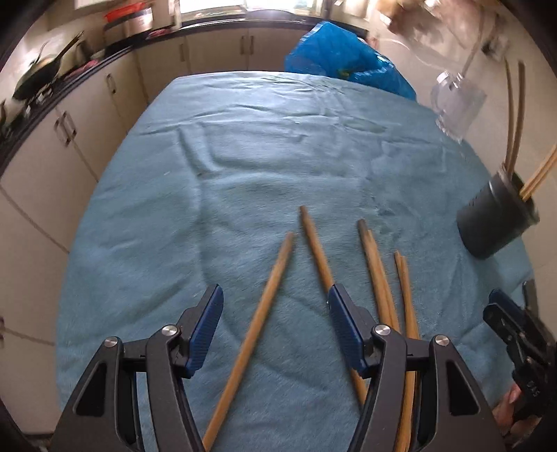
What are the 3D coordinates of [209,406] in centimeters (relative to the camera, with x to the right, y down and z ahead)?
(-4.4, 11.4, 10.0)

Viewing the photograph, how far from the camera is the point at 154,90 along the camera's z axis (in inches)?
40.83

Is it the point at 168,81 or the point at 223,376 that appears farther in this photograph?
the point at 168,81

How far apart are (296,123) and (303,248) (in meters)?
0.180

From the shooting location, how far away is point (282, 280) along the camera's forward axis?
5.94 inches

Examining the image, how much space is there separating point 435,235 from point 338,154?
14.4 centimetres

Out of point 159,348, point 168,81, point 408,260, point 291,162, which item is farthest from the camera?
point 168,81

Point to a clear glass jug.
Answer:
[455, 100]

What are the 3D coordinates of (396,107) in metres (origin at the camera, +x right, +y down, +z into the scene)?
(0.251, -0.263, 0.339)

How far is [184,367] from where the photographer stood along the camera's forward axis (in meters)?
0.060

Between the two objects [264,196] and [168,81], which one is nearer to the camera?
[264,196]

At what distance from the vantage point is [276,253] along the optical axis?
16.1 centimetres

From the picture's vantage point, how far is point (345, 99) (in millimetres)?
315

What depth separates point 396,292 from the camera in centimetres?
15.2

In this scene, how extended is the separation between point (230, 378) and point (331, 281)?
0.098 meters

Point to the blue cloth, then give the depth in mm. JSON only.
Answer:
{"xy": [243, 156], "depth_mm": 212}

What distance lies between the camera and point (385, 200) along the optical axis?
0.200m

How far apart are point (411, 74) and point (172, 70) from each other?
133.9 centimetres

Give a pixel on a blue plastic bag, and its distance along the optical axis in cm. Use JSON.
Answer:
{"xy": [347, 66], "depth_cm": 54.4}

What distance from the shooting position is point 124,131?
92.6 cm
